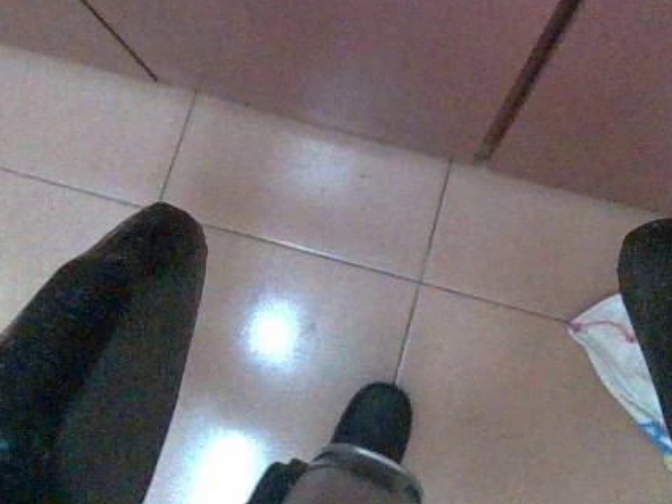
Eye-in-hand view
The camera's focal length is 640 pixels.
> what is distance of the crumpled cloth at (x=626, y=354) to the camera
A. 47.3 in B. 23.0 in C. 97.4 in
B. 23.0 in
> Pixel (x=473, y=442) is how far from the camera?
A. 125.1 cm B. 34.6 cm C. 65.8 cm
C. 65.8 cm
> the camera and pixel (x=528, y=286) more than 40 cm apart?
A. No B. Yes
B. Yes
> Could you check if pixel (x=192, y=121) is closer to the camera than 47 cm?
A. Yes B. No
B. No
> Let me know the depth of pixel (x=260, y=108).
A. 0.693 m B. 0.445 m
A. 0.693 m
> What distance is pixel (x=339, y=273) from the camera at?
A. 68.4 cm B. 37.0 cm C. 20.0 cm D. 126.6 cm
A. 68.4 cm
